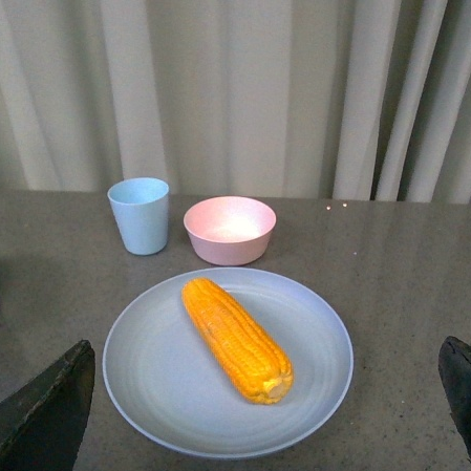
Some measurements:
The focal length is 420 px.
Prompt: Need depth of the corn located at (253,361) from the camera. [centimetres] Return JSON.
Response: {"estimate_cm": 34.0}

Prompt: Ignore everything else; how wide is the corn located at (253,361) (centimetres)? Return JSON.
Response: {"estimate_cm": 4.6}

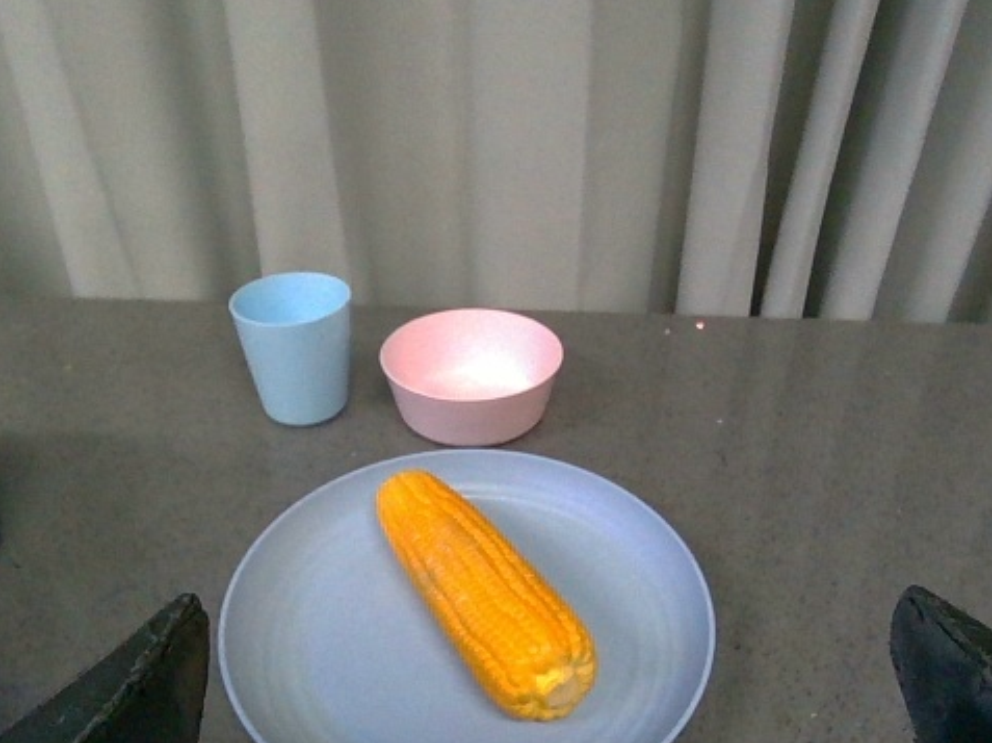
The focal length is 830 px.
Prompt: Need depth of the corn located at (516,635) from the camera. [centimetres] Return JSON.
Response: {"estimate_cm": 34.1}

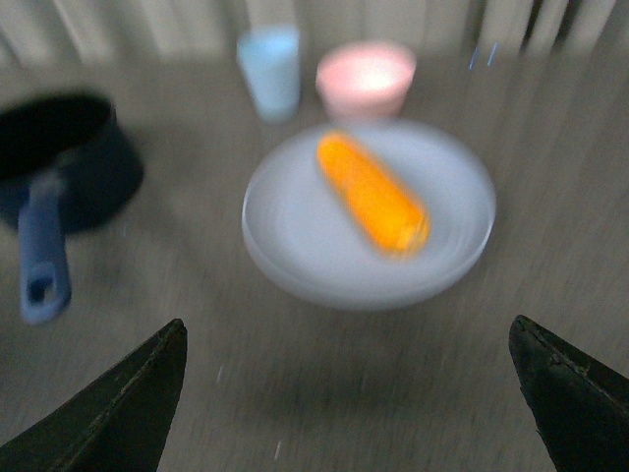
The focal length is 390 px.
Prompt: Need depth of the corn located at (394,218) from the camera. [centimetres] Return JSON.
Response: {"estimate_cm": 31.0}

